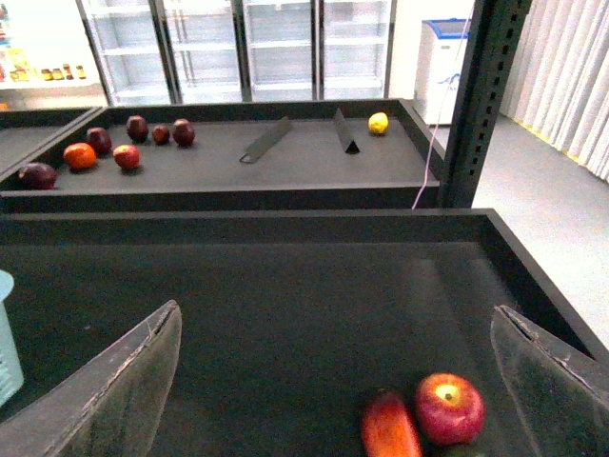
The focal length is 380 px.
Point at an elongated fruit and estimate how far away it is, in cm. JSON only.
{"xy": [390, 431], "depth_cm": 42.2}
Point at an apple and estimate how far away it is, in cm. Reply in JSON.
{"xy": [447, 408], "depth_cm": 43.2}
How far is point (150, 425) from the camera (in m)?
0.083
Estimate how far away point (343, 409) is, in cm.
47.7
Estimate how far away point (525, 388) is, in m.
0.086
